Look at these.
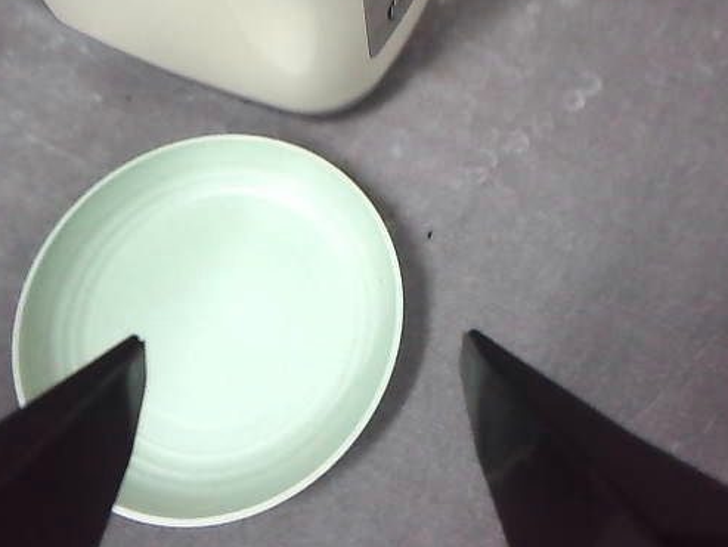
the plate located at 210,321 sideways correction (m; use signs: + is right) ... -0.049
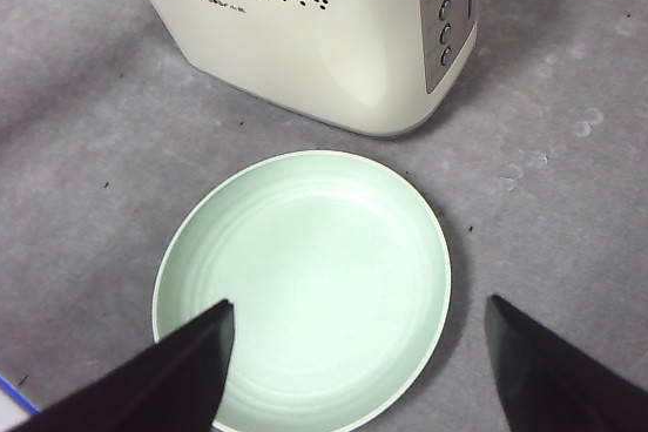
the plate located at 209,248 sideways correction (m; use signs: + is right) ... -0.108
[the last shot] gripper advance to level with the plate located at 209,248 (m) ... 0.235
